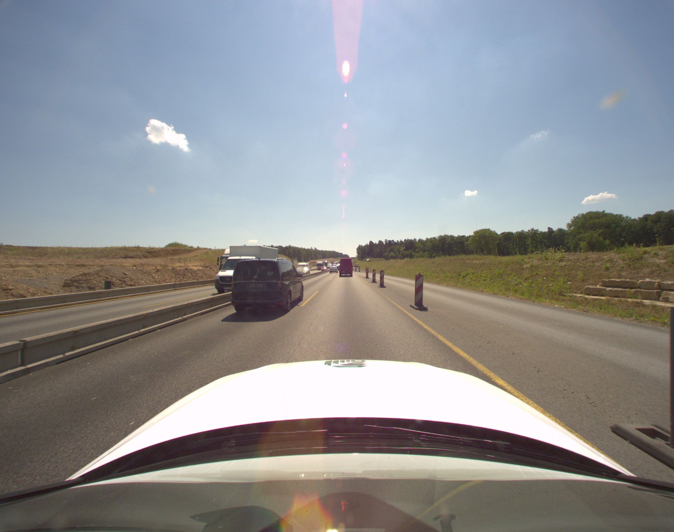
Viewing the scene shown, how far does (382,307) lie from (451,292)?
699cm

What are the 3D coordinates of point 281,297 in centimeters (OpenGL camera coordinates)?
(-180, -97, -758)

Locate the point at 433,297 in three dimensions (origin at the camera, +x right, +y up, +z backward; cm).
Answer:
(434, -152, -1193)

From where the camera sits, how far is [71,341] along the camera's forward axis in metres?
4.37

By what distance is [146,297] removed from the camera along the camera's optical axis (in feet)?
44.1

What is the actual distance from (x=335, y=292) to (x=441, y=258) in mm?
28522

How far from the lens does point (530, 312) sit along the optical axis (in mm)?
7976

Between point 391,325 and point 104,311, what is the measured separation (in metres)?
10.5

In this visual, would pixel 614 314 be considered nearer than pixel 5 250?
Yes

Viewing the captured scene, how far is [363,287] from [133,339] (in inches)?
526

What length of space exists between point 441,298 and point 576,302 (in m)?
6.01

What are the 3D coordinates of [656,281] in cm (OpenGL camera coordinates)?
(1223, -64, -979)

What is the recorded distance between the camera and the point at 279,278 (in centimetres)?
752

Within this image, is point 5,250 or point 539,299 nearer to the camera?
point 539,299

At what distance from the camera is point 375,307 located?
30.0 feet

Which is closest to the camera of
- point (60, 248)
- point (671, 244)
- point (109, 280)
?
point (671, 244)

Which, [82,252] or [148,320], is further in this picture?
[82,252]

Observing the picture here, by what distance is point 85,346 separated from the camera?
4.58 m

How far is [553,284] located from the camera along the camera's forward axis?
13947 mm

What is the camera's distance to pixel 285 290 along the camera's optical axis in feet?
26.3

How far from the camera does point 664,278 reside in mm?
9721

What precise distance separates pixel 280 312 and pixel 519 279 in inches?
645

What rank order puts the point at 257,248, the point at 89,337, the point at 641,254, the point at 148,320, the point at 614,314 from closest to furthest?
the point at 89,337 < the point at 148,320 < the point at 614,314 < the point at 641,254 < the point at 257,248
